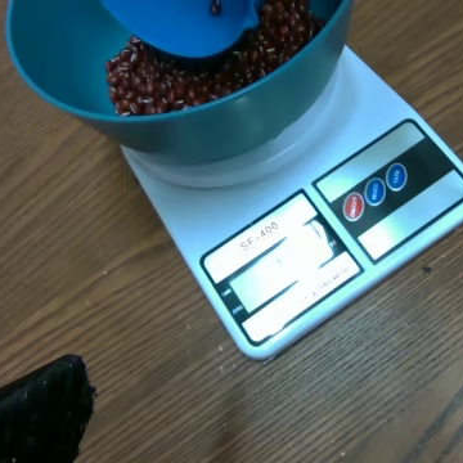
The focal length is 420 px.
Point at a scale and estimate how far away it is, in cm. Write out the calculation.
Location: (299, 219)
Endpoints: (185, 259), (419, 116)
Span in pixels = √((419 - 185)² + (259 - 116)²) = 274 px
True span ≈ 15.1 cm
Depth = focal length × true span / span in pixels = 420 × 15.1 / 274 = 23.1 cm
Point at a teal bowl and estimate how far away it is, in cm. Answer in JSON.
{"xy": [67, 36], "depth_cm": 22.3}
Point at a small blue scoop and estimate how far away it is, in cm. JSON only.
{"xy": [189, 27], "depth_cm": 20.1}
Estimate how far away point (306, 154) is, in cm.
23.4
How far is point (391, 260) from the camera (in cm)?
21.3
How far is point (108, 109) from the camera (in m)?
0.233
